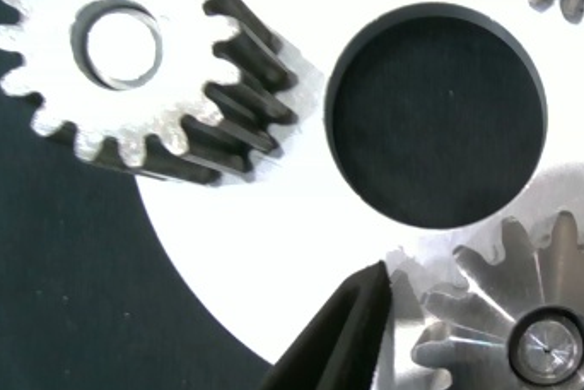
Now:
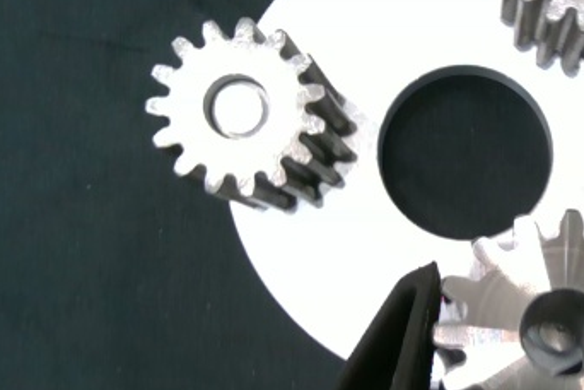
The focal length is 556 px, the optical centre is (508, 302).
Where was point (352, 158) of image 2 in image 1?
[292, 120]
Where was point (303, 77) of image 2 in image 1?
[209, 7]
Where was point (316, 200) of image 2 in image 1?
[246, 174]
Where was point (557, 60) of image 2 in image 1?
[556, 0]
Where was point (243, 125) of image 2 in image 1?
[129, 70]
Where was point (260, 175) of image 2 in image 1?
[152, 139]
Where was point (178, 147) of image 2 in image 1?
[37, 97]
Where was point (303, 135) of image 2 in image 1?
[210, 87]
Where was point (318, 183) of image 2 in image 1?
[248, 152]
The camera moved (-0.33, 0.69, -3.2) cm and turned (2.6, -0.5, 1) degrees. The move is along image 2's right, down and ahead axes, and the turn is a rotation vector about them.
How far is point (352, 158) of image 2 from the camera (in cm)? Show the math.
In image 1: (292, 120)
Lens distortion: small
Without the rotation = (292, 120) rotated by (-2.6, 0.5, -1) degrees = (298, 152)
Parallax in x = 298 - 352 = -54 px
Pixels from centre = 298 - 508 = -210 px
Depth = (focal length × move right - pixels from centre × move ahead) / parallax = (556 × (-0.33) - (-210) × (-3.2)) / (-54) = (-183.48 - 672) / (-54) = -855.48 / (-54) = 15.8 cm
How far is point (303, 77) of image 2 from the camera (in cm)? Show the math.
In image 1: (209, 7)
Lens distortion: small
Without the rotation = (209, 7) rotated by (-2.6, 0.5, -1) degrees = (217, 45)
Parallax in x = 217 - 303 = -86 px
Pixels from centre = 217 - 508 = -291 px
Depth = (focal length × move right - pixels from centre × move ahead) / parallax = (556 × (-0.33) - (-291) × (-3.2)) / (-86) = (-183.48 - 931.2) / (-86) = -1114.68 / (-86) = 13.0 cm
